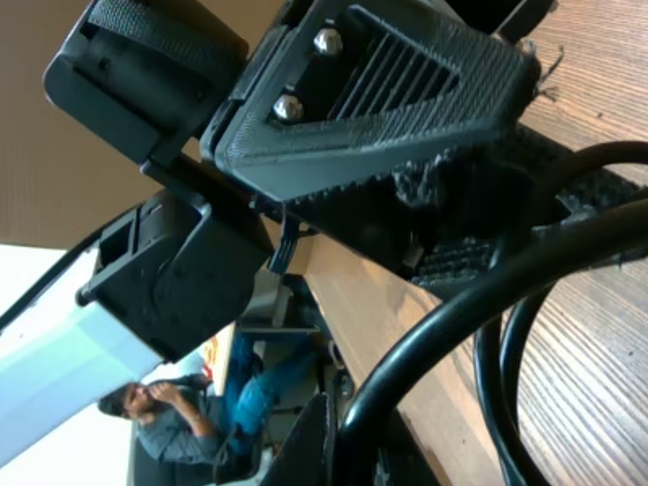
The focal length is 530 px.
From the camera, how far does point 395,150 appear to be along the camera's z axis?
4.40 inches

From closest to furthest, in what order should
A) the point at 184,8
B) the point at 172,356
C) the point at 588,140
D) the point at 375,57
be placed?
the point at 375,57 < the point at 184,8 < the point at 172,356 < the point at 588,140

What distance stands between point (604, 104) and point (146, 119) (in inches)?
11.44

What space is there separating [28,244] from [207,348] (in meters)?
1.665

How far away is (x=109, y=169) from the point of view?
817 mm

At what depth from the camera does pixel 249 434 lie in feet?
8.215

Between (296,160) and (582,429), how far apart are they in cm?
31.6

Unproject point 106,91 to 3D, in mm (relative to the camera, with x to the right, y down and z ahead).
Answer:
(-85, -59, 209)

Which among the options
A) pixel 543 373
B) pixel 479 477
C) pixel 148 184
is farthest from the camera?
pixel 148 184

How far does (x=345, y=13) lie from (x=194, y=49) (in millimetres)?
95

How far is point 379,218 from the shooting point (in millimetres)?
167

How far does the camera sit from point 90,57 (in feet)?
0.664

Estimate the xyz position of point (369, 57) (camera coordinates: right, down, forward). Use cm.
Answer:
(1.1, -4.4, 12.3)

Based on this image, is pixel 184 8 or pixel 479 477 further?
pixel 479 477

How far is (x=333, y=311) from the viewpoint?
80.3cm

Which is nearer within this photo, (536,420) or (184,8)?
(184,8)

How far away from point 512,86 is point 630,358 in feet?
0.920

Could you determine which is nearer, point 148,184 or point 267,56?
point 267,56

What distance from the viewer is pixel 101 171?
817mm

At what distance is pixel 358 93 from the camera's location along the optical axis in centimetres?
12.4

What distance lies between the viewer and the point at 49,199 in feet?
2.702

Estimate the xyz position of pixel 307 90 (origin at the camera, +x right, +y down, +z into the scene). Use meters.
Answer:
(-0.004, -0.039, 0.132)

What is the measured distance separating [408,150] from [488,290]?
45 millimetres
